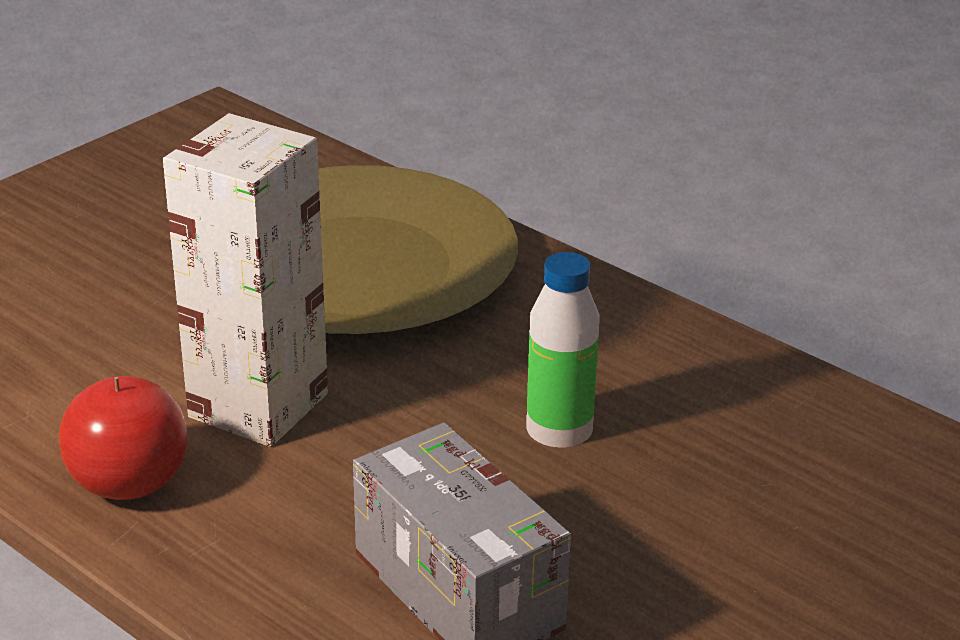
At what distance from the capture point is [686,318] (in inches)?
53.25

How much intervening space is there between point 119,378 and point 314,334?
0.14m

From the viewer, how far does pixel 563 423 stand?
47.44 inches

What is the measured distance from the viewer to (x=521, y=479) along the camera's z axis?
1187 mm

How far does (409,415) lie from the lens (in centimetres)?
124.5

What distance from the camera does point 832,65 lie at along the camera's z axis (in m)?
3.67

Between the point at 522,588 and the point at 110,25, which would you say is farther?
the point at 110,25

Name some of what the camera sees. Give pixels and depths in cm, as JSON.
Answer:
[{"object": "box", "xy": [460, 540], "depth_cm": 101.7}]

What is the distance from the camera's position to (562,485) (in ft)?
3.88

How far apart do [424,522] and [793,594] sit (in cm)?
24.3

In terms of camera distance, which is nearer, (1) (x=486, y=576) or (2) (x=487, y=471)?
(1) (x=486, y=576)

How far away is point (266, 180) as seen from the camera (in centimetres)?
110.8

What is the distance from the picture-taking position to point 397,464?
3.525 ft

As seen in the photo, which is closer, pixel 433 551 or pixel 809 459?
pixel 433 551

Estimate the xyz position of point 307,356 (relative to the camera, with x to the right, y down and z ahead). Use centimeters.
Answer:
(-12.0, 2.5, 122.1)

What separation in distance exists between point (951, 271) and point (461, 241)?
1772 millimetres

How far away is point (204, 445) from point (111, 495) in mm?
94

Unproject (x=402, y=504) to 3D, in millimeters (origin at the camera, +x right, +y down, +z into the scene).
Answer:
(-46, 109, 1043)
